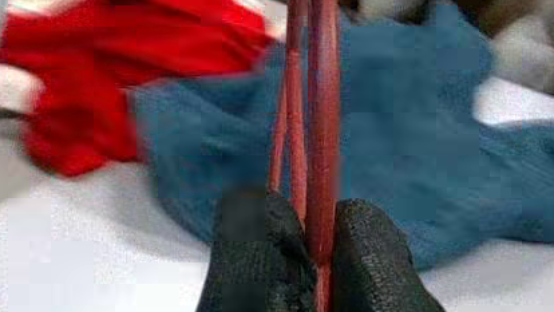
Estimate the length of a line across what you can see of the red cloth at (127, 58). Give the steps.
Actual span ≈ 17.5 cm
Edge pixels: (34, 106), (237, 3)
Span in the image = √((237 - 34)² + (106 - 3)²) = 228 px
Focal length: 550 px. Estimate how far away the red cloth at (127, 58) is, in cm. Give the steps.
Distance = focal length · actual span / span in the image = 550 · 17.5 / 228 = 42.2 cm
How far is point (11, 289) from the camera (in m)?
0.260
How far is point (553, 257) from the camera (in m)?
0.364
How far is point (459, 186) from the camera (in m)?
0.345
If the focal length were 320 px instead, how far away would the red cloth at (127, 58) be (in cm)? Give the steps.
Distance = focal length · actual span / span in the image = 320 · 17.5 / 228 = 24.6 cm
